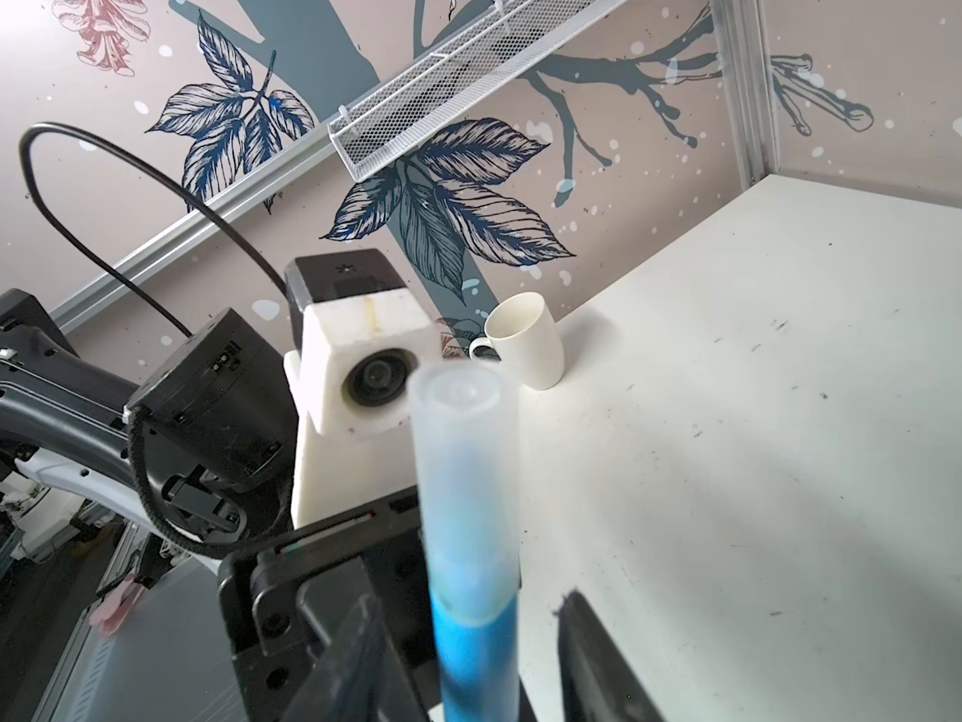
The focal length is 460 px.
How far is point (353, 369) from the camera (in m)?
0.114
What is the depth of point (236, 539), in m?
0.243
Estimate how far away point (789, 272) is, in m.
0.534
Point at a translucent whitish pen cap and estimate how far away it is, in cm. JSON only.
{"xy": [465, 544], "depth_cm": 6.6}
